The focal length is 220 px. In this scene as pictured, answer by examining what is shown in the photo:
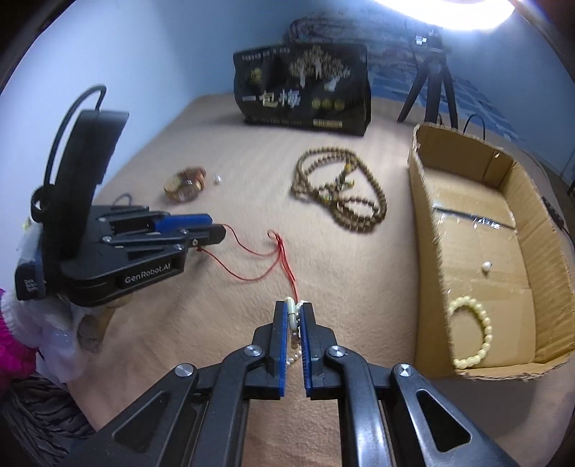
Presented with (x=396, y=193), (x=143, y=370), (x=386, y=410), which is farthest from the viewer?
(x=396, y=193)

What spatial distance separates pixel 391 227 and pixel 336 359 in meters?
0.165

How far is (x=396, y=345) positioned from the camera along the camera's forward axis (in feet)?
0.475

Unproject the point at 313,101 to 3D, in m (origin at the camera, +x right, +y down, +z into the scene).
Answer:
(0.038, -0.233, 0.288)

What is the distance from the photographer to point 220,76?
555mm

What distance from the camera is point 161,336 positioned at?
17.7 cm

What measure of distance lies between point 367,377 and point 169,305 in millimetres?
197

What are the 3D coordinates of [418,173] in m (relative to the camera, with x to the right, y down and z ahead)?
(0.113, -0.067, 0.162)

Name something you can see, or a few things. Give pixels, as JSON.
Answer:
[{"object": "white glove", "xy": [54, 345]}]

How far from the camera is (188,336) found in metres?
0.174

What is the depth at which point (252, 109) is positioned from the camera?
0.342 meters

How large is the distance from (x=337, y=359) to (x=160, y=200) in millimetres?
319

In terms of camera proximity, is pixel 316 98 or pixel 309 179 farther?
pixel 316 98

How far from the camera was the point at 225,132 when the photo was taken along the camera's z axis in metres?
0.367

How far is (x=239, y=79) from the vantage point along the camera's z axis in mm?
306

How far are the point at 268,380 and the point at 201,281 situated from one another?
0.155 metres

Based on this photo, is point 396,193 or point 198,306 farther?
point 396,193

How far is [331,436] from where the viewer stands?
0.116m
